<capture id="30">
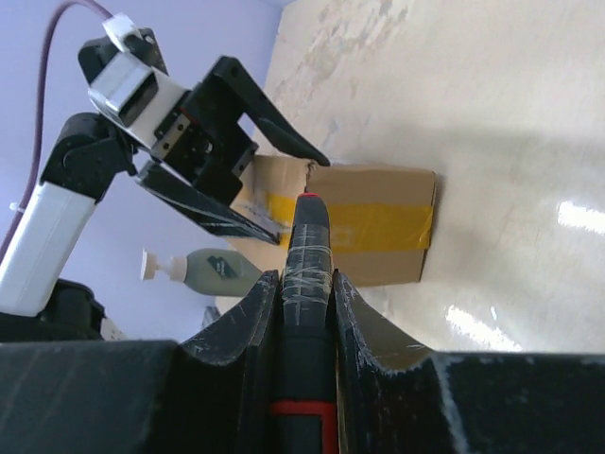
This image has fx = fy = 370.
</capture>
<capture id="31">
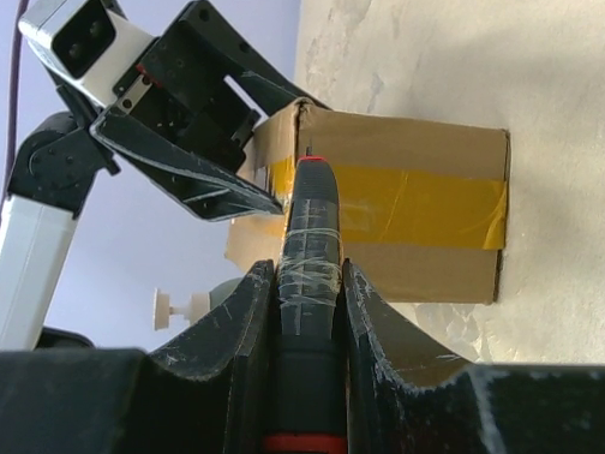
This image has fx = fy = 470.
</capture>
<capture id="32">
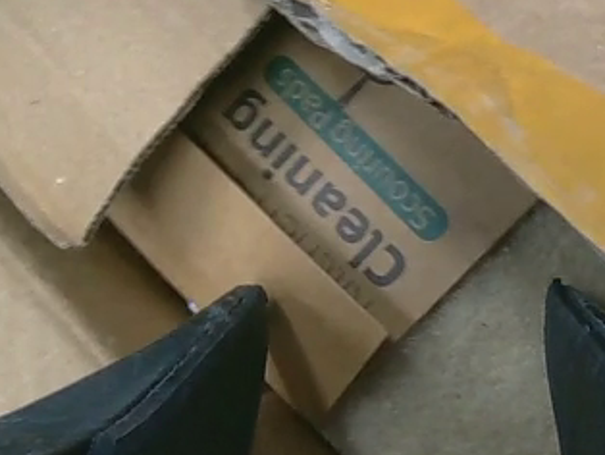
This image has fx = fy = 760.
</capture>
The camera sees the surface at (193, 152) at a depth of 16.0 centimetres.
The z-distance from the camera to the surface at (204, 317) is 12.7 centimetres.
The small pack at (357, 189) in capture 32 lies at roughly 15.7 centimetres from the camera.
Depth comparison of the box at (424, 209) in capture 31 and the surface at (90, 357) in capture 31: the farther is the box at (424, 209) in capture 31.
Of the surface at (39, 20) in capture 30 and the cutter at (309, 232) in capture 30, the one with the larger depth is the surface at (39, 20) in capture 30.
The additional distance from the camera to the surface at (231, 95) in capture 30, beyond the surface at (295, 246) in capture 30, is 17.7 centimetres.
